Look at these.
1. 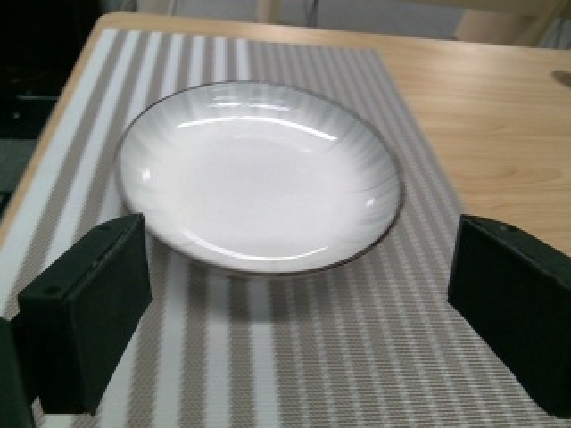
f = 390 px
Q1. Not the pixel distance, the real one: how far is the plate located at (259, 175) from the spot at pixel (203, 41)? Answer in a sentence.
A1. The distance is about 21.5 centimetres.

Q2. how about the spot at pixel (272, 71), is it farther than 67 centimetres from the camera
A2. no

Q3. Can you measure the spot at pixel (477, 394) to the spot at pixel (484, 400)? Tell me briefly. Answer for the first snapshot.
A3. Approximately 0.4 centimetres.

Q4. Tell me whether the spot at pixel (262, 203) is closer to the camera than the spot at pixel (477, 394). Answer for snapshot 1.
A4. no

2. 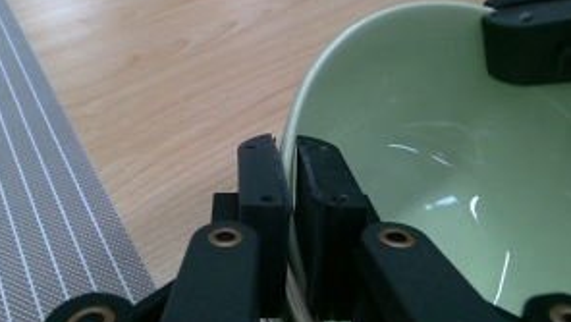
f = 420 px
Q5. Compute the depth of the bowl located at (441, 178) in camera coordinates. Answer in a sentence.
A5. It's roughly 15.9 centimetres from the lens.

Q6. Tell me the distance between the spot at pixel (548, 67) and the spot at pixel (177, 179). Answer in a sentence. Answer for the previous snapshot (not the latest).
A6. It's about 48.9 centimetres.

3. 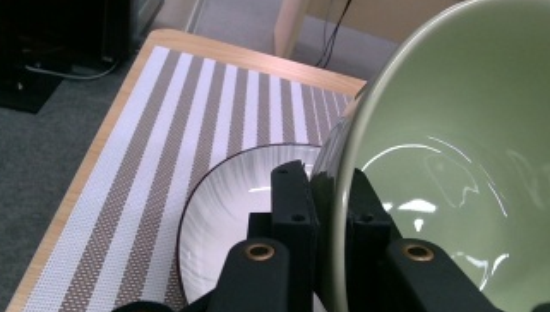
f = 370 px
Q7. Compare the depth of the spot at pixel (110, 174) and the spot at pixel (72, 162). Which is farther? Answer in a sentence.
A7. The spot at pixel (72, 162) is more distant.

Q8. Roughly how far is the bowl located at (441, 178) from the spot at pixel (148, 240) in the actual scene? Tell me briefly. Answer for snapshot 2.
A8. About 14.5 centimetres.

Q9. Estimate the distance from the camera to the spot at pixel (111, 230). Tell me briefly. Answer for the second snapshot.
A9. About 21.7 centimetres.

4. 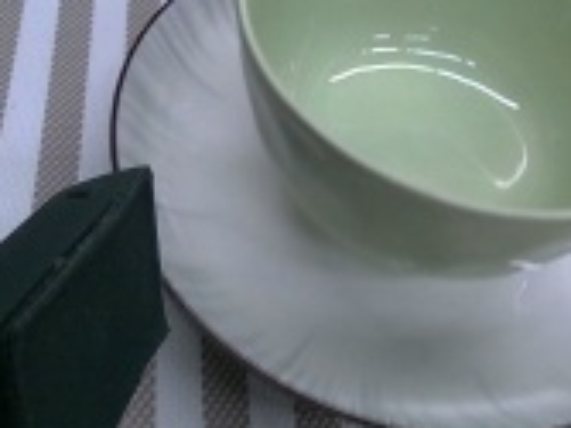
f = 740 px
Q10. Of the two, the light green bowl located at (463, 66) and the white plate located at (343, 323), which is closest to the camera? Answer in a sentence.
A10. The white plate is the nearer one.

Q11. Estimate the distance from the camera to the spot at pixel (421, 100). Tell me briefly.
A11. Somewhere near 24.4 centimetres.

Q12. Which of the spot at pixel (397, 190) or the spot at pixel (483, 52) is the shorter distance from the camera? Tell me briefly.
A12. The spot at pixel (397, 190), by the look of it.

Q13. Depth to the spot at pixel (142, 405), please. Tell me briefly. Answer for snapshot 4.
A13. Somewhere near 19.0 centimetres.

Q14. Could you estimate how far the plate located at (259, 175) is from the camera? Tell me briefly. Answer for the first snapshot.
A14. 27.3 centimetres from the camera.

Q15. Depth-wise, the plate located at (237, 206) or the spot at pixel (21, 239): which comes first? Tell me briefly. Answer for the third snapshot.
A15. The plate located at (237, 206), by the look of it.

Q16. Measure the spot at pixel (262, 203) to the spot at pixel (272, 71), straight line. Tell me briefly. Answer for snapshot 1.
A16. About 18.3 centimetres apart.

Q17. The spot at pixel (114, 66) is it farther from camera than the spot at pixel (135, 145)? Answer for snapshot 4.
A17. yes

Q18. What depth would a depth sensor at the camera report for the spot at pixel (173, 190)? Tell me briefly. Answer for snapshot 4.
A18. Around 20.7 centimetres.

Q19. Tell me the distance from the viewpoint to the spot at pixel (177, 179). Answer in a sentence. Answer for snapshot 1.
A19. I'd say 25.4 centimetres.

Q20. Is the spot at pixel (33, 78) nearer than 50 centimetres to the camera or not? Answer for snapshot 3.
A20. no

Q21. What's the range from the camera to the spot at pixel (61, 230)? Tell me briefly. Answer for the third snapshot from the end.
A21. About 21.4 centimetres from the camera.

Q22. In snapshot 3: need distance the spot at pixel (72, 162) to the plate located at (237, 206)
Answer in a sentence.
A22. They're about 98.1 centimetres apart.

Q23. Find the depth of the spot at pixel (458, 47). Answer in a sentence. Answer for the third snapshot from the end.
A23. I'd say 13.1 centimetres.

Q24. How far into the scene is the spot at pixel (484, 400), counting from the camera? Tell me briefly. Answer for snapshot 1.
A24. 19.7 centimetres from the camera.

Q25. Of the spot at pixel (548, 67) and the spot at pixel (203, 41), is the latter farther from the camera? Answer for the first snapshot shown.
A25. no

